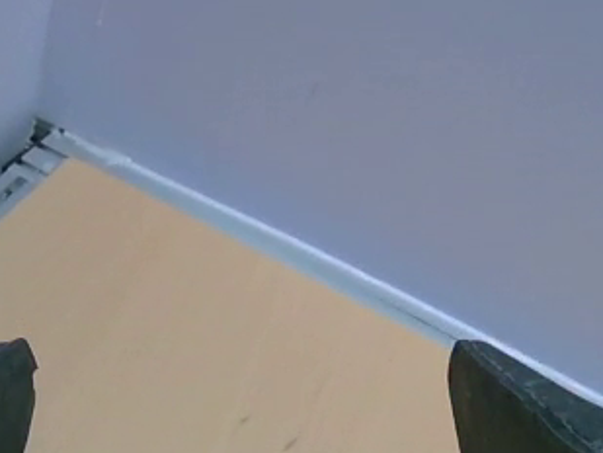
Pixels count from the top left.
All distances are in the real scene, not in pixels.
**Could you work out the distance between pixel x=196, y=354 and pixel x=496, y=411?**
Around 41 centimetres, point to point.

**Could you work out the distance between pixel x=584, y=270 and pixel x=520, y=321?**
Around 7 centimetres, point to point.

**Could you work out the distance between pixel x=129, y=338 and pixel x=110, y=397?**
Around 5 centimetres, point to point.

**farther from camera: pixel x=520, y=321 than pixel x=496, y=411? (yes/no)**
Yes.

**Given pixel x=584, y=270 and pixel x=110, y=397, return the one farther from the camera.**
It would be pixel x=584, y=270.

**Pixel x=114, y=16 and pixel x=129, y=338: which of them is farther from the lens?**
That would be pixel x=114, y=16.

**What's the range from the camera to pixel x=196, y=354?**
Its depth is about 51 centimetres.

